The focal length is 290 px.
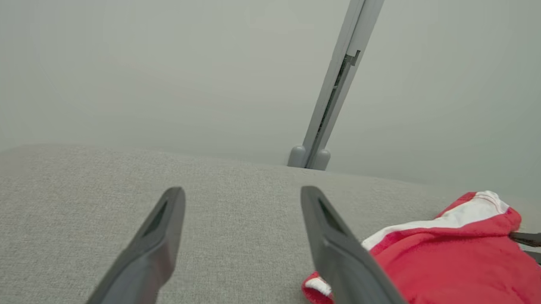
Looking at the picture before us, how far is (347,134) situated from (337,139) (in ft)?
0.10

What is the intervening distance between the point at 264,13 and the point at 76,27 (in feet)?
1.29

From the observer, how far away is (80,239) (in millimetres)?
256

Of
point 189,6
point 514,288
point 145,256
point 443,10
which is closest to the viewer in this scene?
point 145,256

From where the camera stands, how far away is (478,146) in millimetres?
872

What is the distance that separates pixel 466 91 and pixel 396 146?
214mm

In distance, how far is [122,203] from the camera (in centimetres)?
30.9

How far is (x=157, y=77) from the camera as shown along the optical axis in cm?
66.7

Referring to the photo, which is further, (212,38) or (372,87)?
(372,87)

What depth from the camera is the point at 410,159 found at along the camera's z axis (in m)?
0.87

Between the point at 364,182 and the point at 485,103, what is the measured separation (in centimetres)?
56.8

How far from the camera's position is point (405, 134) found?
823mm

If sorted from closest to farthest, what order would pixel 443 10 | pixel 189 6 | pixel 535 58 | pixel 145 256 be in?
pixel 145 256 < pixel 189 6 < pixel 443 10 < pixel 535 58

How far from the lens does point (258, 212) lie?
13.46 inches

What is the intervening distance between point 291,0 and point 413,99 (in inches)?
15.59

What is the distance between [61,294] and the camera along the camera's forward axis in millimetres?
209

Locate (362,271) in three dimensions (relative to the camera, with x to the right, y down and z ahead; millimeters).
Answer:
(22, 29, 70)

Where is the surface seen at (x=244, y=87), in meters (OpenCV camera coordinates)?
(-0.062, -0.154, 0.706)

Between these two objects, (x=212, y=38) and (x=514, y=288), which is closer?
(x=514, y=288)

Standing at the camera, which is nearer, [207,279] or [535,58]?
[207,279]

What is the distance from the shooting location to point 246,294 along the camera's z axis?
0.24 m

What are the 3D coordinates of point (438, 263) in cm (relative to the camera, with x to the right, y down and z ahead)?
(16.4, 10.9, 28.4)

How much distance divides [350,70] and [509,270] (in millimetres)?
534
